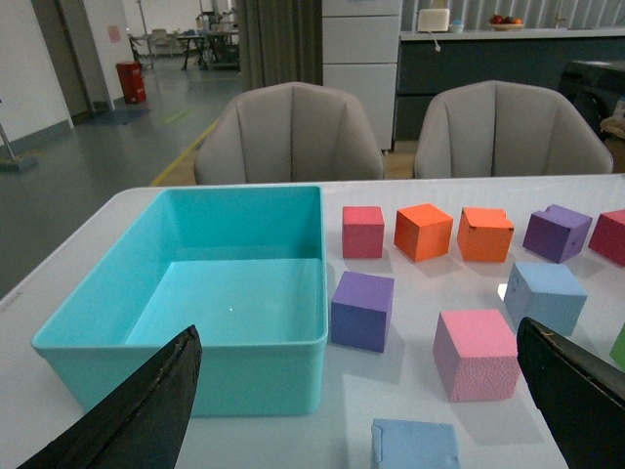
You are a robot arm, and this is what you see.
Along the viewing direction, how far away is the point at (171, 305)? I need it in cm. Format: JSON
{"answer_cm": 50}
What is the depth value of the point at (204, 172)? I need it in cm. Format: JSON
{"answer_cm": 98}
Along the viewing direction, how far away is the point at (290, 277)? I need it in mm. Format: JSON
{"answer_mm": 547}
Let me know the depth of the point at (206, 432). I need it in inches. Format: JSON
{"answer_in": 14}
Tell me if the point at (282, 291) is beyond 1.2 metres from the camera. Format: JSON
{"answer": false}
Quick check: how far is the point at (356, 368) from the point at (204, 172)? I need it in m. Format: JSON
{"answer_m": 0.72}
